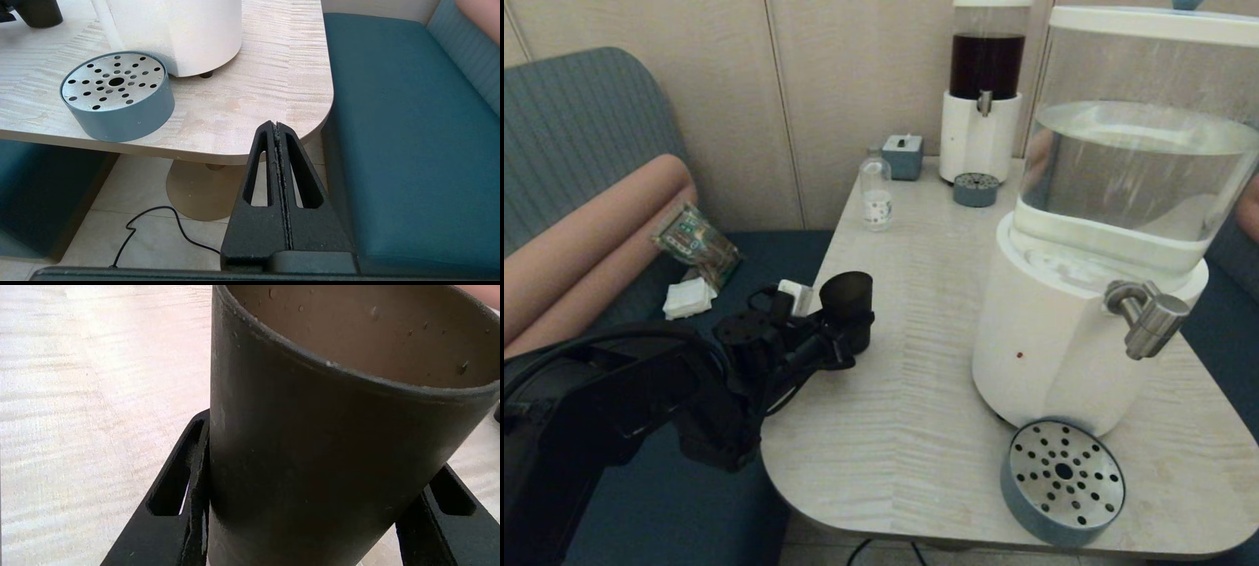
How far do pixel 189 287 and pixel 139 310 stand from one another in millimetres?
98

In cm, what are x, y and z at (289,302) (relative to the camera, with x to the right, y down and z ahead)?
(1.3, -4.1, 10.6)

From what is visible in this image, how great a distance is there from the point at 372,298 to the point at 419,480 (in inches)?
2.55

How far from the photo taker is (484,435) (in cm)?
24.4

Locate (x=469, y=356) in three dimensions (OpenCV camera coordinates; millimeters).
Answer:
(59, -18, 83)

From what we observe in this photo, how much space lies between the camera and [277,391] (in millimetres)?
57

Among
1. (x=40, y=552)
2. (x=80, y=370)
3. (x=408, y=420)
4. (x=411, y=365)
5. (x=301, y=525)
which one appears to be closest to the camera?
(x=408, y=420)

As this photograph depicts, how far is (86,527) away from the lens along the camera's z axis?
150mm

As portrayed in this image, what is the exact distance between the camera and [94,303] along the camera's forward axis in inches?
13.17

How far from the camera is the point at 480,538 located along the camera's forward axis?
70mm

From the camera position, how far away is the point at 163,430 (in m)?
0.20

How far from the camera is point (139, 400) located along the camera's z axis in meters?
0.23

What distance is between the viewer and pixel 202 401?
0.23 metres

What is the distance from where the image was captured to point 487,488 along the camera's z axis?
200 mm

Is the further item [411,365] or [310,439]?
[411,365]

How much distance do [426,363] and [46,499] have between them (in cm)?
17.3

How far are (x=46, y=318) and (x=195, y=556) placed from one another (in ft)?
0.99

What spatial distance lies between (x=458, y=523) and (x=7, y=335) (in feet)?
1.06

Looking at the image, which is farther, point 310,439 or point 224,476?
point 224,476

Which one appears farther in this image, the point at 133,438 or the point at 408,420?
the point at 133,438

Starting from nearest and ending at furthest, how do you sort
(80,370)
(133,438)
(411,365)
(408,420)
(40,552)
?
(408,420), (411,365), (40,552), (133,438), (80,370)

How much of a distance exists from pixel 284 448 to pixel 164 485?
0.04 m

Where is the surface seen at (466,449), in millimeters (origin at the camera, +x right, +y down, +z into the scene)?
(159, 18, 228)
